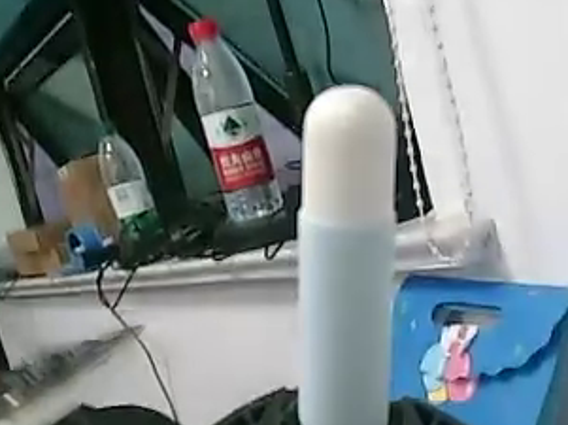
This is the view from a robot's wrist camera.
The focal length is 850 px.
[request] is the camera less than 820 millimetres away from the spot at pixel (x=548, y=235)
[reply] yes
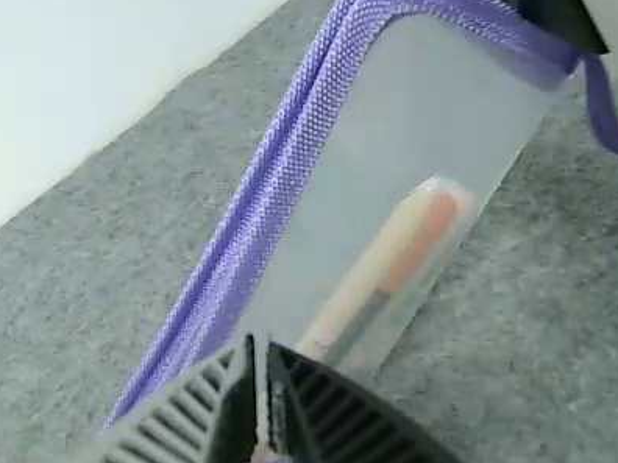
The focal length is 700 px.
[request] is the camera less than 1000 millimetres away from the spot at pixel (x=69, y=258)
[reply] yes
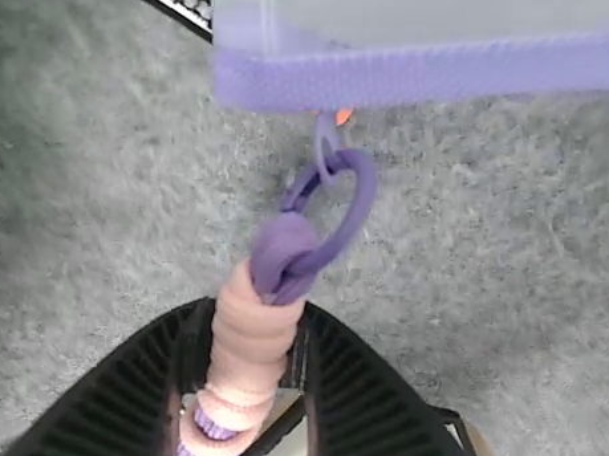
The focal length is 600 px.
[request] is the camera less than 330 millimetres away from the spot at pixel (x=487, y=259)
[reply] yes
